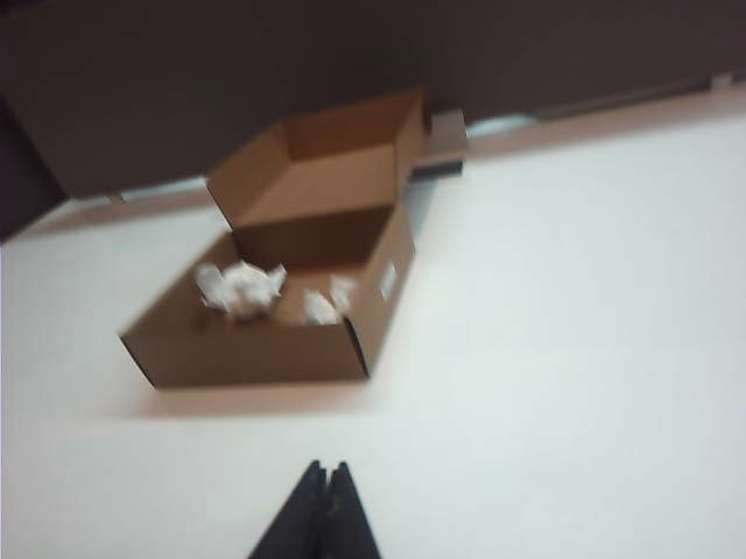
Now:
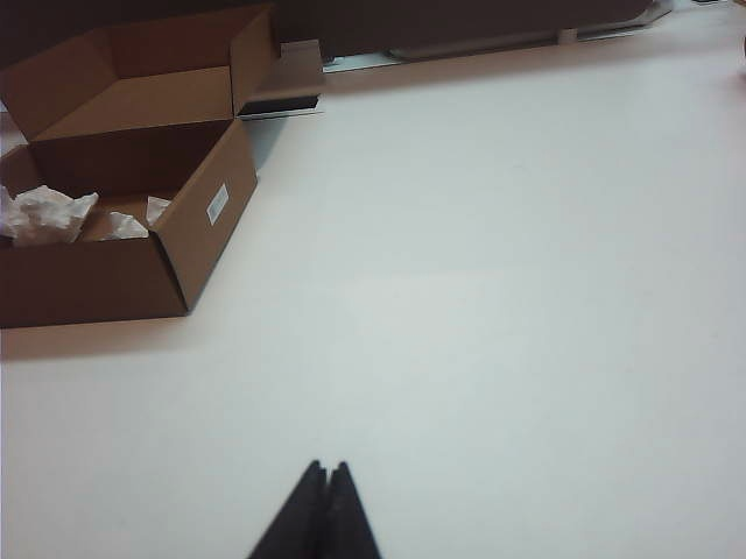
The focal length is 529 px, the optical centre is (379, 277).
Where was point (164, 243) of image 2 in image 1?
[355, 329]
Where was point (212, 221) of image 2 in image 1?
[385, 298]
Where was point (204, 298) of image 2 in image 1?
[381, 367]
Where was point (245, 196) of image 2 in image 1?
[407, 266]
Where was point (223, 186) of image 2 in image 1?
[391, 264]
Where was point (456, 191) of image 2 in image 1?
[609, 261]
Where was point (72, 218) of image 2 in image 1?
[271, 295]
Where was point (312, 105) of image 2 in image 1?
[459, 171]
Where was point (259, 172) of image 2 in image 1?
[416, 242]
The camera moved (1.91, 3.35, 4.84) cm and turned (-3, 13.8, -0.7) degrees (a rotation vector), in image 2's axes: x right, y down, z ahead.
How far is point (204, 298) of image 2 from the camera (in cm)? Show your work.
Match in image 1: (381, 367)
Lens distortion: small
With the camera's turn undone = (381, 367) rotated by (3, -13.8, 0.7) degrees = (251, 340)
Shift in x = 251 - 204 = 47 px
Pixels from centre = 251 - 379 = -128 px
Depth = (focal length × move right - pixels from centre × move ahead) / shift = (529 × 1.91 - (-128) × 4.84) / 47 = (1010.39 - (-619.52)) / 47 = 1629.91 / 47 = 34.7 cm
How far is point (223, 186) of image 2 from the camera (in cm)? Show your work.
Match in image 1: (391, 264)
Lens distortion: small
With the camera's turn undone = (391, 264) rotated by (3, -13.8, 0.7) degrees = (262, 235)
Shift in y = 235 - 186 = 49 px
Pixels from centre = 235 - 277 = -42 px
Depth = (focal length × move down - pixels from centre × move ahead) / shift = (529 × 3.35 - (-42) × 4.84) / 49 = (1772.15 - (-203.28)) / 49 = 1975.43 / 49 = 40.3 cm
